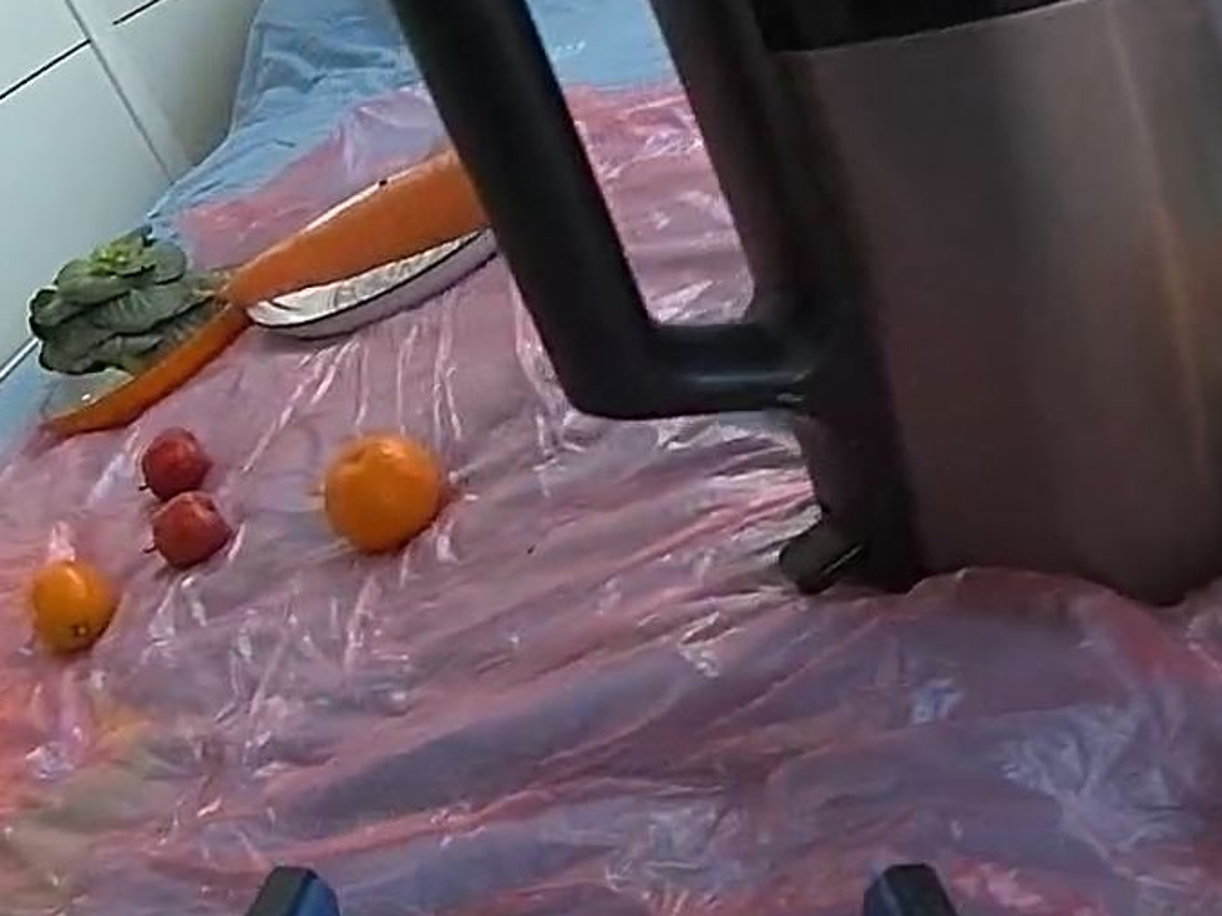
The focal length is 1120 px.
- Planning a pinch grasp on the small orange seen at [384, 489]: how wide is it, in inches?
- 1.8 in
- What is the Euclidean distance between the small orange seen at [384, 489] and the red fruit seen at [183, 531], in inches?
- 4.6 in
